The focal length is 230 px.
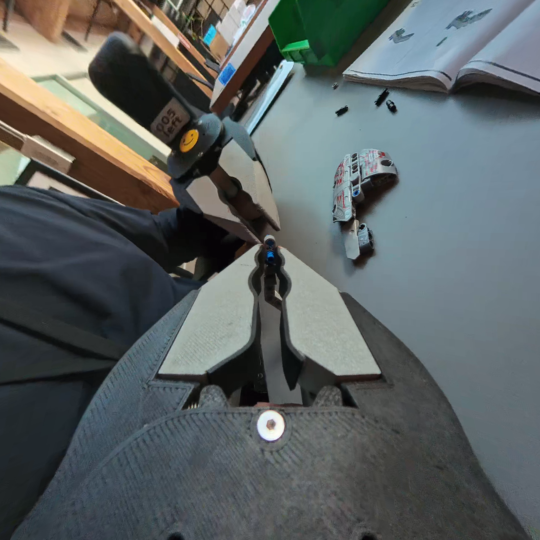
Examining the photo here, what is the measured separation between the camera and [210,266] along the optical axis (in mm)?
468

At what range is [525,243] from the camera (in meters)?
0.110

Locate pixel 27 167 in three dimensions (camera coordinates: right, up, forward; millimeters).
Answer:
(-680, 289, 636)

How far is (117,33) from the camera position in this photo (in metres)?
0.161

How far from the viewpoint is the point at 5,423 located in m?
0.167

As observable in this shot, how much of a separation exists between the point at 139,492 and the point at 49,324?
9.87 inches

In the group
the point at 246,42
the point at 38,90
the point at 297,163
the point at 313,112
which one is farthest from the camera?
the point at 246,42

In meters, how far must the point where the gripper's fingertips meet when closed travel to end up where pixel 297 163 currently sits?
0.214

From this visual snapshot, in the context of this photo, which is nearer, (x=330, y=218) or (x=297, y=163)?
(x=330, y=218)

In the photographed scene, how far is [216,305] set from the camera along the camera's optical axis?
0.088 meters

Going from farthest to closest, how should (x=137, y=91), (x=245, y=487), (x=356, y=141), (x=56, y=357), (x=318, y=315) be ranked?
1. (x=356, y=141)
2. (x=56, y=357)
3. (x=137, y=91)
4. (x=318, y=315)
5. (x=245, y=487)

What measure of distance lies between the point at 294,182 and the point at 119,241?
0.875 ft

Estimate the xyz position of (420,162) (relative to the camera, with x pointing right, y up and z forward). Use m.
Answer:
(0.115, 0.083, 0.174)

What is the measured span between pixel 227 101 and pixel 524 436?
886mm

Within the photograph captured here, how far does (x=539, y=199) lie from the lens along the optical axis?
0.372ft

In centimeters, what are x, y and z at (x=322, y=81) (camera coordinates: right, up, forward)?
(8.8, 31.8, 38.2)

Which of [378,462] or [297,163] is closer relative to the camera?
[378,462]

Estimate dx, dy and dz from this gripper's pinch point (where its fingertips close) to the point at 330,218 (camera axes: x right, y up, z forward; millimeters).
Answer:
(59, 36, 66)

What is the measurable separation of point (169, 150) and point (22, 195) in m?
4.773

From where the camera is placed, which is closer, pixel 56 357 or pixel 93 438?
pixel 93 438

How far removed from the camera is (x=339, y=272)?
0.182 metres

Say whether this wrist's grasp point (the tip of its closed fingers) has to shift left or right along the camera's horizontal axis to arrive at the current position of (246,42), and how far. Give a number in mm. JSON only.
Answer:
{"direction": "left", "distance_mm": 94}

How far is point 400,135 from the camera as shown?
0.200m

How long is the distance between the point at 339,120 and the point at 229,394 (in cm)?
33.0

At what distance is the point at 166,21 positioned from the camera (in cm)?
438.4

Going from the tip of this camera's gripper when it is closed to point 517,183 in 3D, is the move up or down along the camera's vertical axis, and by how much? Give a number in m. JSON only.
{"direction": "up", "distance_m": 0.033}

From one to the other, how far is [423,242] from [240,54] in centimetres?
105.3
